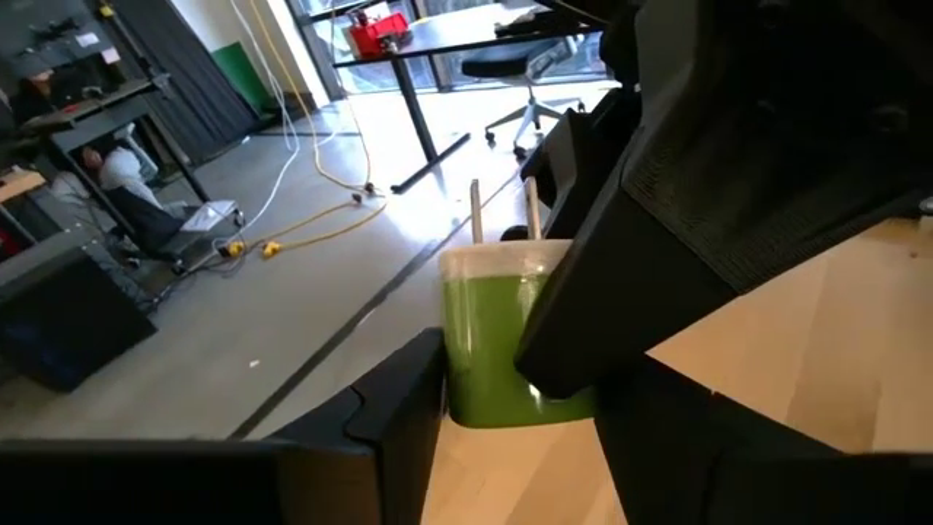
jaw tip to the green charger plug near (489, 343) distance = 0.8in.
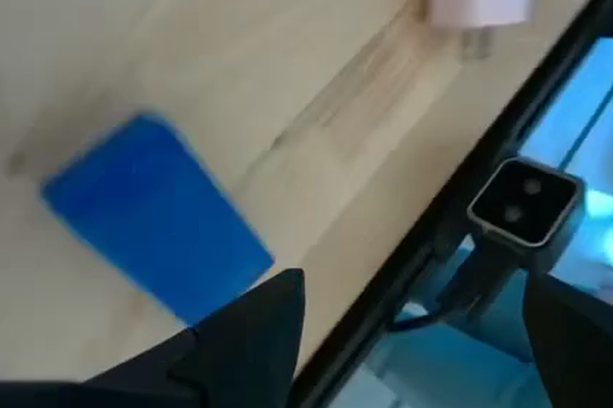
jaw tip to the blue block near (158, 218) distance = 2.8in.
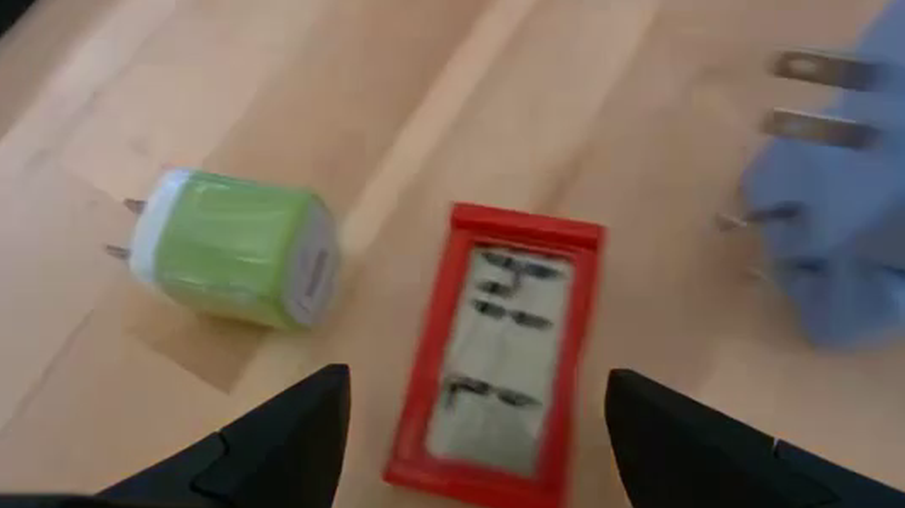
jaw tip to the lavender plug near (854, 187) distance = 3.0in.
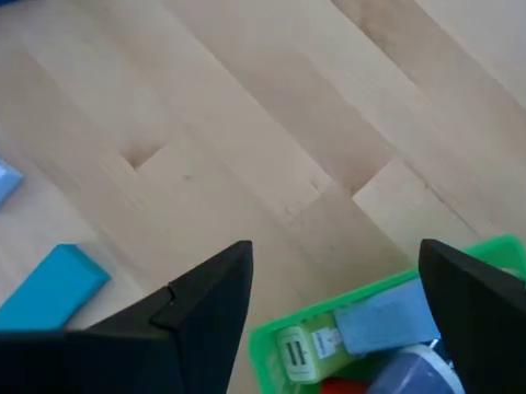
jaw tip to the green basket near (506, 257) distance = 5.0in.
